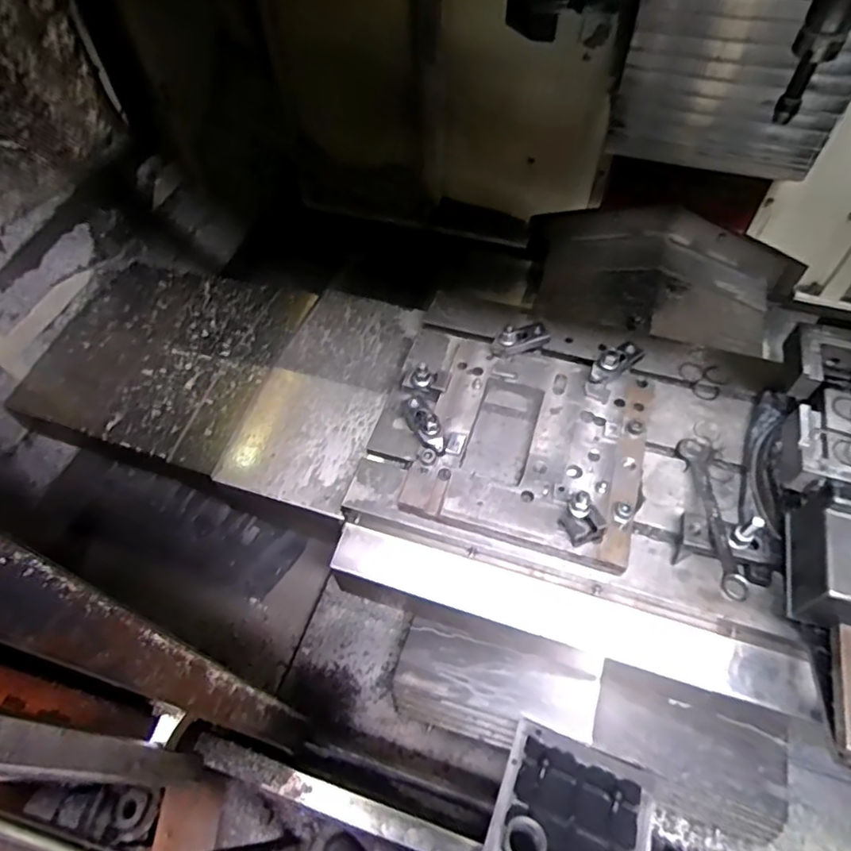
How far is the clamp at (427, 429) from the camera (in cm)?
89.9
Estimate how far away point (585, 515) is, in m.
0.77
